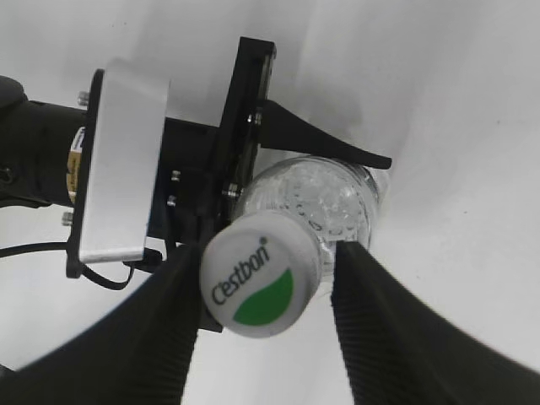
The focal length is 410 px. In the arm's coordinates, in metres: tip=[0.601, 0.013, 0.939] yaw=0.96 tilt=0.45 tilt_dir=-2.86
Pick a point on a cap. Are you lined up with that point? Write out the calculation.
Cap: pixel (257, 283)
Spot straight below the gripper: (268, 274)
Error right in the image ≈ 0.003 m
Error up in the image ≈ 0.003 m
Image right, in the arm's axes = (cos(yaw), sin(yaw)) = (cos(0.96), sin(0.96)) = (0.574, 0.819)
Image up, in the arm's axes = (-sin(yaw), cos(yaw)) = (-0.819, 0.574)
Move = error right × image right + error up × image up = 0.003 × (0.574, 0.819) + 0.003 × (-0.819, 0.574) = (-0.001, 0.004) m
New position = tip + move = (0.601, 0.013) + (-0.001, 0.004) = (0.600, 0.017) m
Length of the move = √((-0.001)² + 0.004²) = 0.004 m
Lined up (within 0.02 m)? 0.004 < 0.02, so yes
